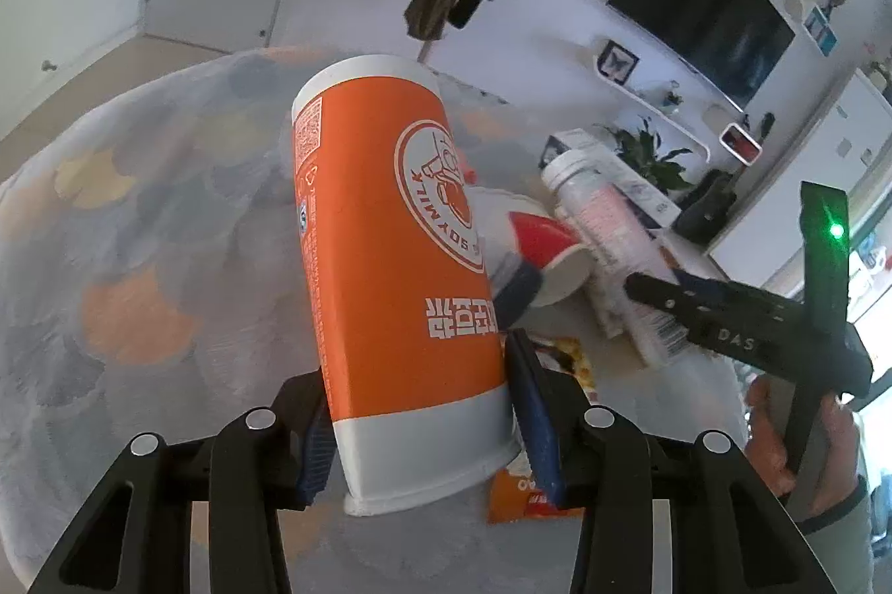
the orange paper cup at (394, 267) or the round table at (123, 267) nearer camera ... orange paper cup
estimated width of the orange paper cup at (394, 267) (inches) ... 1.8
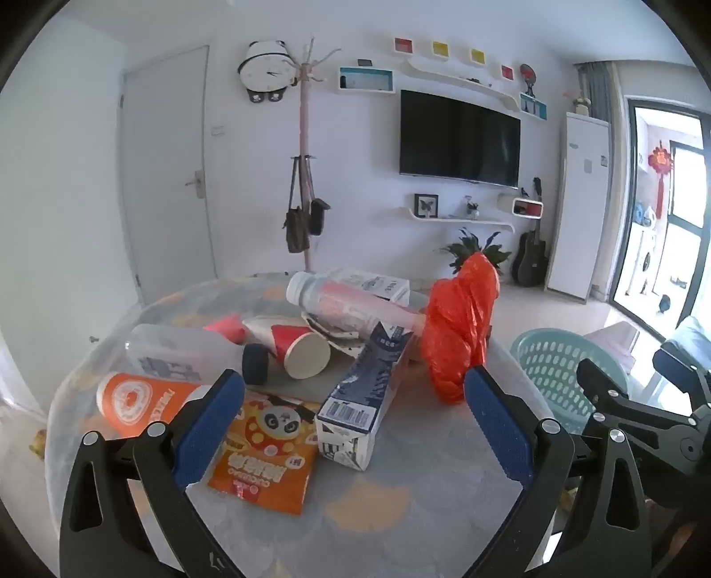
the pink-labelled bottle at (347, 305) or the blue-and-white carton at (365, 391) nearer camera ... blue-and-white carton
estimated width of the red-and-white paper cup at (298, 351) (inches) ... 1.7
